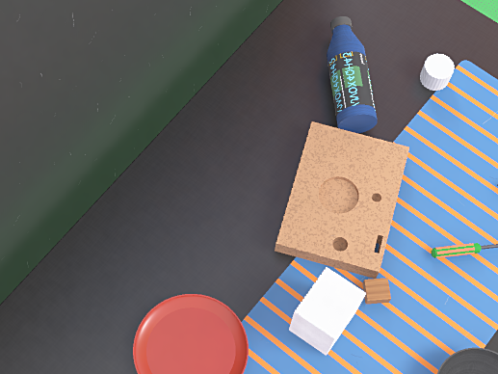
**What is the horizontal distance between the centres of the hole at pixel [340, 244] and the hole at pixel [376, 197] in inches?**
3.3

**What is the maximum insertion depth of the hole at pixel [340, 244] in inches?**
0.6

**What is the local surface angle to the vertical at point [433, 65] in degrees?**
90

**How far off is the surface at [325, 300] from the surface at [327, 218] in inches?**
5.6

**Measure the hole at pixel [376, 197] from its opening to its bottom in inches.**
0.4

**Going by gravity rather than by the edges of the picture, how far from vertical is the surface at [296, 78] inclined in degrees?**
90

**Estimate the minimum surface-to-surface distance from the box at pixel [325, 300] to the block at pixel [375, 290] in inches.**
0.7

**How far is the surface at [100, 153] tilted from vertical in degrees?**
0

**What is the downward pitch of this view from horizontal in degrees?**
65

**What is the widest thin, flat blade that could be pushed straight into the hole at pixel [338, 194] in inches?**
2.1

